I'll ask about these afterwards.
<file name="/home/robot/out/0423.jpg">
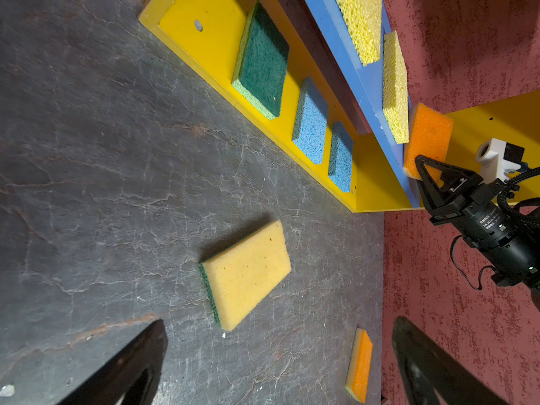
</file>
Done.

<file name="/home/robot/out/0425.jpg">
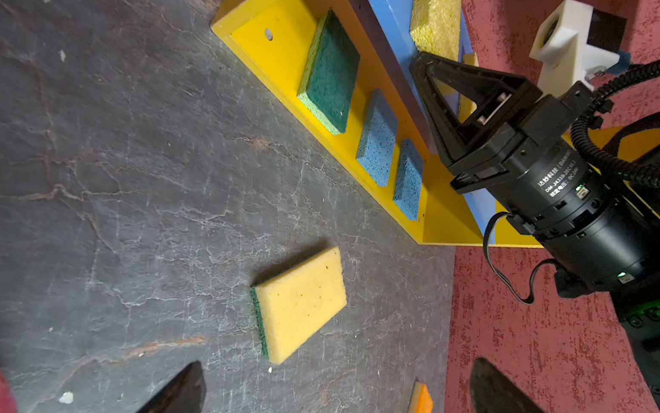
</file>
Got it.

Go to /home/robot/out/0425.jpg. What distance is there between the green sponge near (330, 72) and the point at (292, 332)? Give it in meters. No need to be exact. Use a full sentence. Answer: The direct distance between the green sponge near (330, 72) and the point at (292, 332) works out to 0.26 metres.
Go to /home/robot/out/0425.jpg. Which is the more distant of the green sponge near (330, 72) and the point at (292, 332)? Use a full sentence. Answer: Given the green sponge near (330, 72) and the point at (292, 332), the farther one from the lens is the green sponge near (330, 72).
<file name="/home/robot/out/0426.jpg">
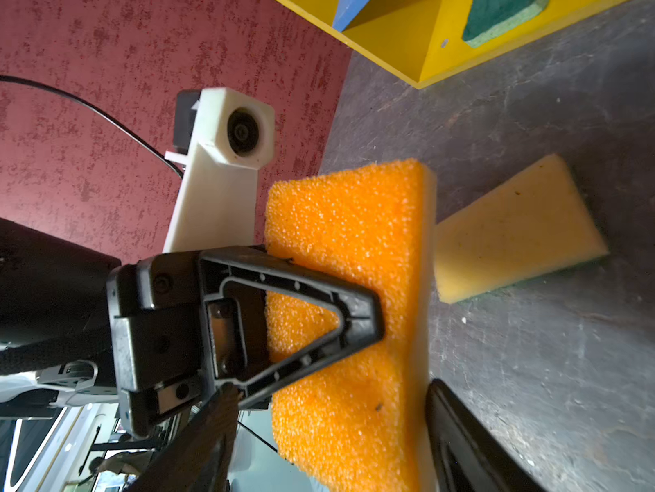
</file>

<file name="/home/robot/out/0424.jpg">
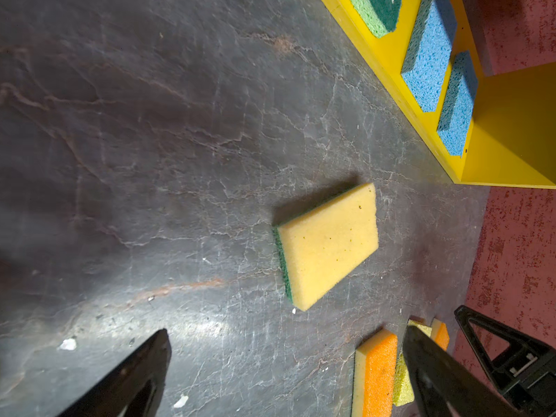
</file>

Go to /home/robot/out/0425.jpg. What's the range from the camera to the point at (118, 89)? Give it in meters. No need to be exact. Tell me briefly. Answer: The camera depth at the point at (118, 89) is 0.19 metres.
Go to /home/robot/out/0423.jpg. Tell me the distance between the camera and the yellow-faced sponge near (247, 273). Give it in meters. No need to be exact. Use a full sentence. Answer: The estimated depth of the yellow-faced sponge near (247, 273) from the camera is 0.25 metres.
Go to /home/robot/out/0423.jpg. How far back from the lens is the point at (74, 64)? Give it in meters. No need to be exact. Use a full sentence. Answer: Measured from the camera, the point at (74, 64) is 0.17 metres away.
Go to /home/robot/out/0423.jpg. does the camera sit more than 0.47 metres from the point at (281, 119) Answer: no
